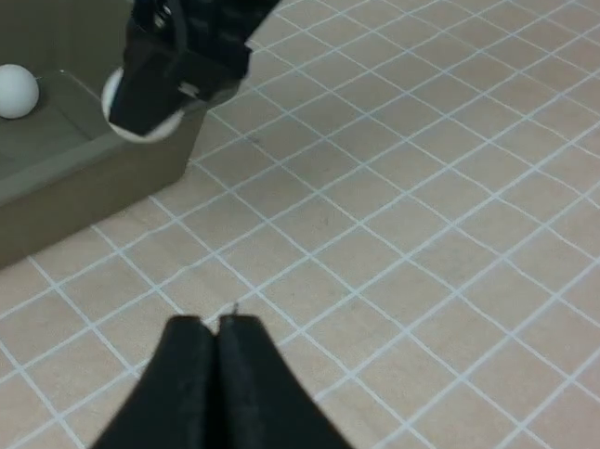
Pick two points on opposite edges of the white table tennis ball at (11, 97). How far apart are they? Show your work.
Actual size ≈ 4.0 cm
Endpoints: (11, 64), (11, 118)
Apparent size = 118 - 64 = 54 px
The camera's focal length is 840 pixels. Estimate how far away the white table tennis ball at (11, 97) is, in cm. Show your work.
Distance from the camera = focal length * actual size / apparent size = 840 * 4.0 / 54 = 62.2 cm
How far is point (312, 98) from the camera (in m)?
0.70
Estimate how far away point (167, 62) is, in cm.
33.6
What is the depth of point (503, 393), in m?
0.48
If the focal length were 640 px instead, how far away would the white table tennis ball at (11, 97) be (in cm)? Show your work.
Distance from the camera = focal length * actual size / apparent size = 640 * 4.0 / 54 = 47.4 cm
